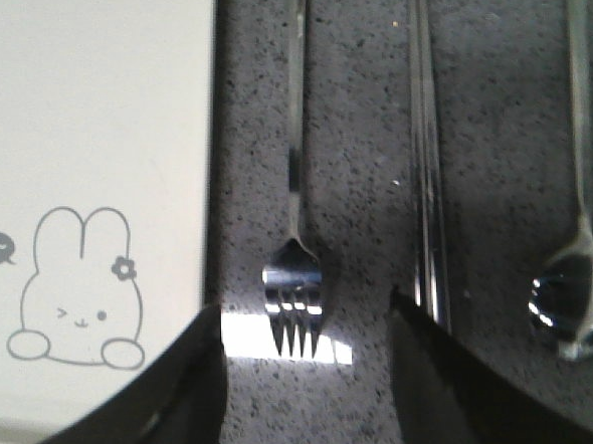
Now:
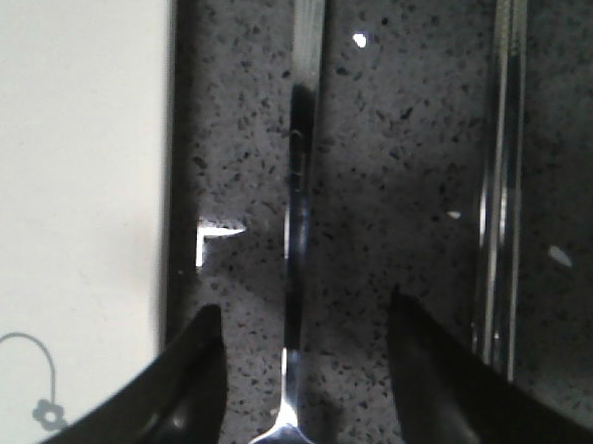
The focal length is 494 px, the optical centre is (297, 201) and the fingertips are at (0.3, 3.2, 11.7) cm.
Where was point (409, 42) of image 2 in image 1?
[358, 0]
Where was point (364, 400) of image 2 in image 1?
[346, 239]
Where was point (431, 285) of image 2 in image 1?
[384, 153]
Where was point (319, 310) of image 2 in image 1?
[312, 177]
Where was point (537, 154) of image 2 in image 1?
[442, 62]
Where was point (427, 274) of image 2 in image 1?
[381, 146]
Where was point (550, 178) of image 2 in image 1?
[452, 76]
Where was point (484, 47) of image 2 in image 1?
[403, 0]
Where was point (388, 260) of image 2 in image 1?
[356, 139]
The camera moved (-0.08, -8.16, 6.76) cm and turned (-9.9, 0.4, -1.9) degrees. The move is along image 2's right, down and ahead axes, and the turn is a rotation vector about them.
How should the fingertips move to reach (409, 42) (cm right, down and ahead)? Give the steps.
Same point in image 1: (358, 0)
Lens distortion: small
With the camera's turn undone = (358, 0) rotated by (9.9, -0.4, 1.9) degrees = (369, -106)
Parallax in y = -106 - 42 = -148 px
Pixels from centre = -106 - 201 = -307 px
Depth = (focal length × move down - pixels from centre × move ahead) / parallax = (494 × (-8.16) - (-307) × 6.76) / (-148) = (-4031.04 - (-2075.32)) / (-148) = -1955.72 / (-148) = 13.2 cm
Right of the camera = (x - centre x) × depth / focal length = (409 - 297) × 13.2 / 494 = 3.0 cm
Down from the camera = (y - centre y) × depth / focal length = (42 - 201) × 13.2 / 494 = -4.2 cm
Offset = (right, down, depth) - fingertips = (3.0, -4.2, 13.2) - (0.3, 3.2, 11.7) = (2.7, -7.4, 1.5) cm
If I closed now, would that point be between the fingertips? no
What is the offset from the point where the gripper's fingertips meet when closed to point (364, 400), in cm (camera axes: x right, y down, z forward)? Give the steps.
Same point in image 1: (346, 239)
Lens distortion: small
With the camera's turn undone = (346, 239) rotated by (9.9, -0.4, 1.9) degrees = (343, 155)
Parallax in y = 155 - 400 = -245 px
Pixels from centre = 155 - 201 = -46 px
Depth = (focal length × move down - pixels from centre × move ahead) / parallax = (494 × (-8.16) - (-46) × 6.76) / (-245) = (-4031.04 - (-310.96)) / (-245) = -3720.08 / (-245) = 15.2 cm
Right of the camera = (x - centre x) × depth / focal length = (364 - 297) × 15.2 / 494 = 2.1 cm
Down from the camera = (y - centre y) × depth / focal length = (400 - 201) × 15.2 / 494 = 6.1 cm
Offset = (right, down, depth) - fingertips = (2.1, 6.1, 15.2) - (0.3, 3.2, 11.7) = (1.8, 2.9, 3.5) cm
If I closed now, would that point be between the fingertips? no
